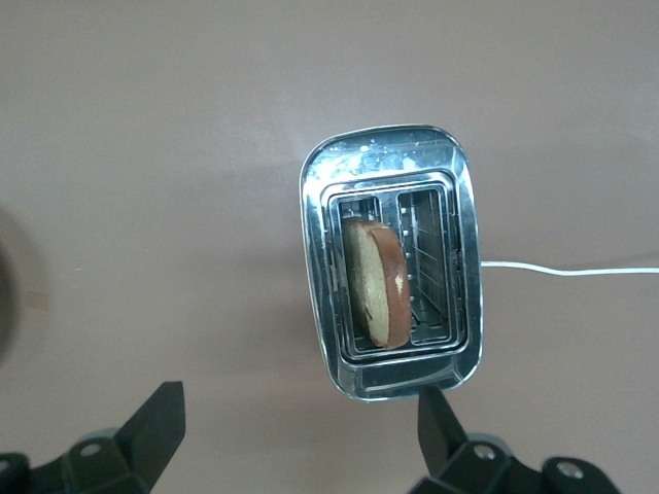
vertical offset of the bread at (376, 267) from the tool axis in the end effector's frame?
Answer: up by 27 millimetres
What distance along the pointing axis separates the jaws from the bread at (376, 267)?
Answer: about 158 millimetres
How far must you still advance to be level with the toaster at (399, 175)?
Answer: about 192 millimetres
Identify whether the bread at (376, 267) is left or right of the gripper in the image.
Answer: right
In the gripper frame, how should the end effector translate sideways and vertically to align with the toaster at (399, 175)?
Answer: right by 70 millimetres, up by 101 millimetres
